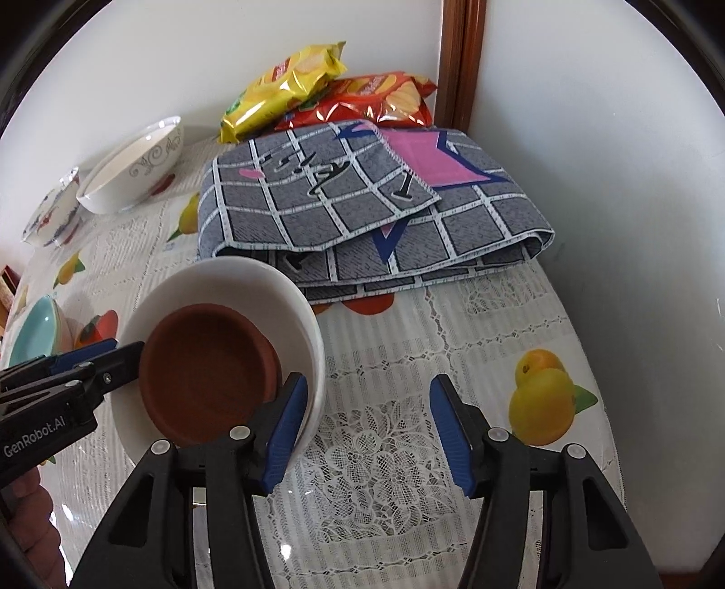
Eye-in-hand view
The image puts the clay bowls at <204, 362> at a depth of 122 millimetres.
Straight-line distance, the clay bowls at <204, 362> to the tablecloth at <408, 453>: 119 millimetres.
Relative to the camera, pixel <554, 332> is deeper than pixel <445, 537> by 58 millimetres.
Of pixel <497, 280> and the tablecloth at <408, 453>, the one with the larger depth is pixel <497, 280>.
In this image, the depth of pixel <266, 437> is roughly 73 millimetres.
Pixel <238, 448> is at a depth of 66 millimetres.
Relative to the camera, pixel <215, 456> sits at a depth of 61 millimetres.
